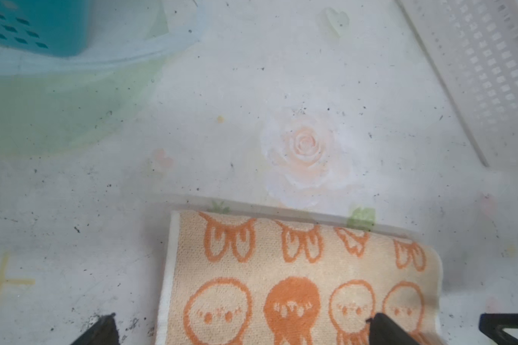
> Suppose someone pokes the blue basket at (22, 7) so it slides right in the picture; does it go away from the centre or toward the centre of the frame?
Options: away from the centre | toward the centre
toward the centre
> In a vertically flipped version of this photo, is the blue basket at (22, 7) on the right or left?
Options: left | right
left
